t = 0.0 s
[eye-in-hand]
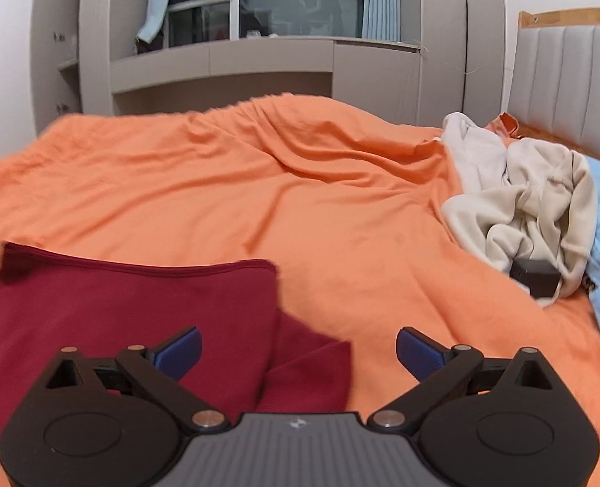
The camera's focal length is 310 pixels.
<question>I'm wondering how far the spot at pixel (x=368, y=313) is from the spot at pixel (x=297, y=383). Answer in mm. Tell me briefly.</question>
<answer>Looks like 88 millimeters.</answer>
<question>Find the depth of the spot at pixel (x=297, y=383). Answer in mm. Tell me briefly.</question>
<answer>Approximately 191 millimeters.</answer>
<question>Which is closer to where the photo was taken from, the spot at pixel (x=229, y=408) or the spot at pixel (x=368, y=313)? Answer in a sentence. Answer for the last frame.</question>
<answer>The nearer one is the spot at pixel (x=229, y=408).</answer>
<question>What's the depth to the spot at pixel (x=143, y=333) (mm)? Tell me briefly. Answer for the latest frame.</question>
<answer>Around 230 millimeters.</answer>
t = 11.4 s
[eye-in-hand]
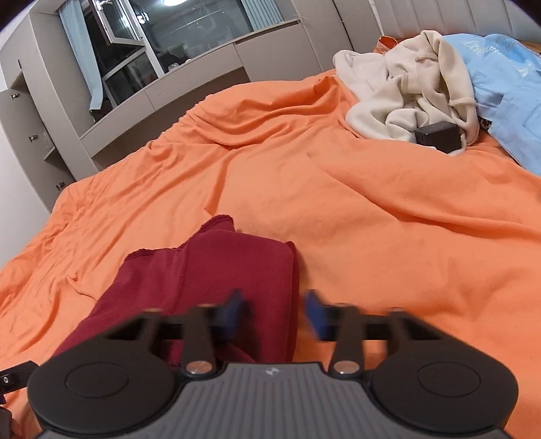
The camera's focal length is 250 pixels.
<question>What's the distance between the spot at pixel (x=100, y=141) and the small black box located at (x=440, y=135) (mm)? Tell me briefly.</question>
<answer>Best guess: 2043 millimeters.</answer>
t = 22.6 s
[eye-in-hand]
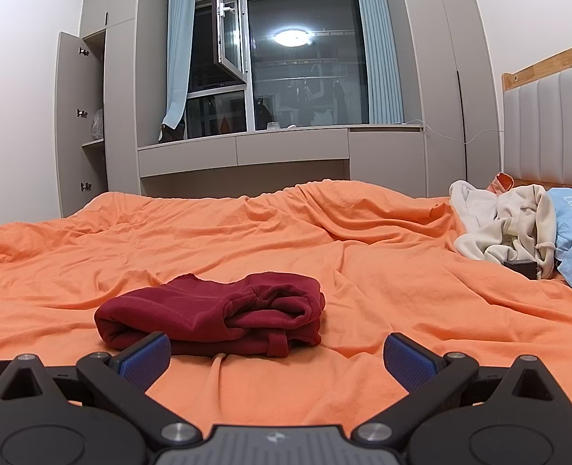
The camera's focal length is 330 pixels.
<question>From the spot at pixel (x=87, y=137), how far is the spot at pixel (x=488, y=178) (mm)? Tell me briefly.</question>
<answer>Around 2826 millimeters, point to point.</answer>
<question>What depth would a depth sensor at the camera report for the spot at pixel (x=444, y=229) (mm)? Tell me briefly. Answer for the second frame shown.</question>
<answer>Maybe 180 millimeters.</answer>
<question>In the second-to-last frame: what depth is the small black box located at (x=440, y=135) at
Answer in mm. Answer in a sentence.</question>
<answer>It's 274 millimeters away.</answer>
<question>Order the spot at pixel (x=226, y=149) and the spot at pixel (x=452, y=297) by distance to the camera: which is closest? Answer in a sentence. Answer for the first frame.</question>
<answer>The spot at pixel (x=452, y=297) sits closer.</answer>
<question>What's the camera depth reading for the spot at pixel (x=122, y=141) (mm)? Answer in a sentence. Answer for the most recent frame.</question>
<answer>I'd say 2043 millimeters.</answer>
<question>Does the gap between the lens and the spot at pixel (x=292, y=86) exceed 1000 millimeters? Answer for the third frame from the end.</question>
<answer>yes</answer>
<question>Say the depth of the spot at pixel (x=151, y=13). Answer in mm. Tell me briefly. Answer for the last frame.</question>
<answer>Depth: 2048 millimeters.</answer>
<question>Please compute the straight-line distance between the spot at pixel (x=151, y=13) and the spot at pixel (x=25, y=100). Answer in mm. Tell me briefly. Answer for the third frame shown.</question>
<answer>~1174 millimeters</answer>
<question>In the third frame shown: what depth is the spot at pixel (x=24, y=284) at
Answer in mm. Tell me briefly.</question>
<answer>629 millimeters or so.</answer>
